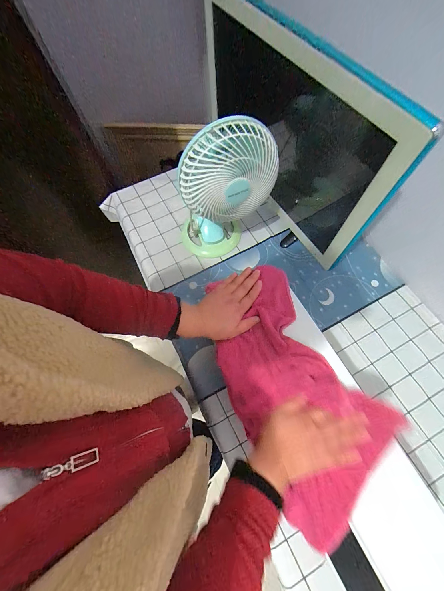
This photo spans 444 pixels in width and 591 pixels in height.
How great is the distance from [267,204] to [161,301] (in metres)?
0.485

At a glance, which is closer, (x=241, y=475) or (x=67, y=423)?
(x=67, y=423)

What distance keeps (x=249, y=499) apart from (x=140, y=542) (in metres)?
0.182

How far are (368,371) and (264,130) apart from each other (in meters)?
0.552

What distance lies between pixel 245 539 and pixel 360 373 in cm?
41.3

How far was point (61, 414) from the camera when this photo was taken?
0.173 metres

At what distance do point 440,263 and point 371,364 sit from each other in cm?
29.4

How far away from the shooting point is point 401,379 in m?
0.545

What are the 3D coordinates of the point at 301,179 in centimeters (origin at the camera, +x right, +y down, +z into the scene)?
(21.7, -31.8, 66.4)

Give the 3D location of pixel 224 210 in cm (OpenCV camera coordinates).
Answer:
(0.6, -18.4, 52.1)

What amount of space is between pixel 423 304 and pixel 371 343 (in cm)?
17.0

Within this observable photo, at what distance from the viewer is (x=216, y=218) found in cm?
54.5

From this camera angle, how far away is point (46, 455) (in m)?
0.168

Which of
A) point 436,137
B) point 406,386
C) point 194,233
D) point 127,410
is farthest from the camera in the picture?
point 194,233

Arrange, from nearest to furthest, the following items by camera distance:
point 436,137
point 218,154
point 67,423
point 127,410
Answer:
point 67,423 < point 127,410 < point 436,137 < point 218,154

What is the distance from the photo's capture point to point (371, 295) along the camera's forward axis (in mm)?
623

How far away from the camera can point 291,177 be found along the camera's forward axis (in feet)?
2.163

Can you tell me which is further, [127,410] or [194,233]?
[194,233]

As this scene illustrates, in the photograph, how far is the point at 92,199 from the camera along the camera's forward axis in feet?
2.731

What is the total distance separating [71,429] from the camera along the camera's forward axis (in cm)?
18.9

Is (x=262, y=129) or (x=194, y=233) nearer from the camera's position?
(x=262, y=129)

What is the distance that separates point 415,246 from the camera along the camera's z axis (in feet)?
1.949

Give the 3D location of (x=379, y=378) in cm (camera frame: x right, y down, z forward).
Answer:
(35.6, 18.7, 54.4)
